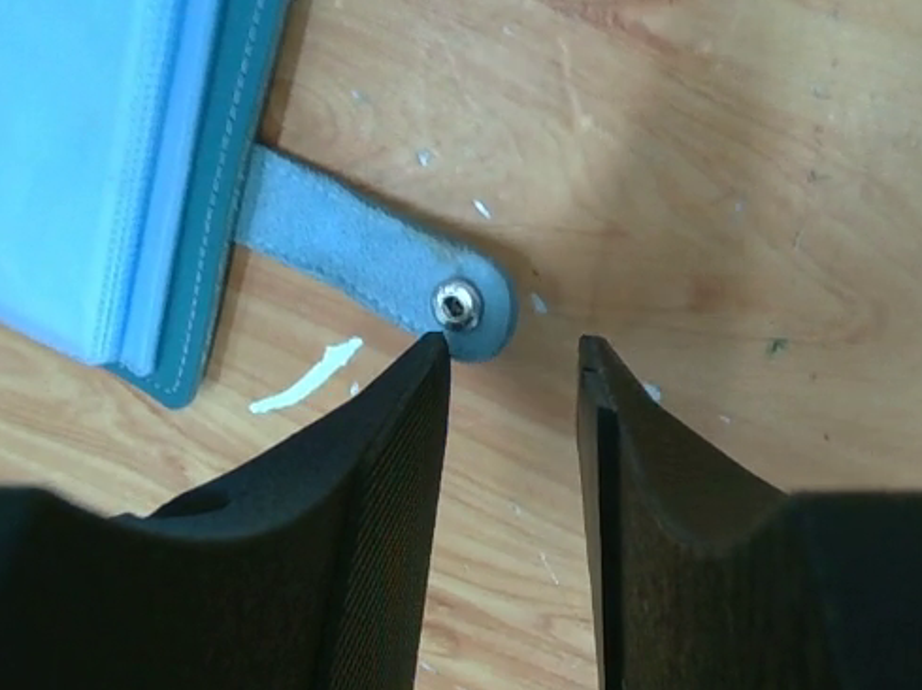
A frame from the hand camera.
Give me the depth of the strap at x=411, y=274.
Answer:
Maybe 15.5 centimeters.
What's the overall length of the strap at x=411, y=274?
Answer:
Roughly 5.9 centimeters.
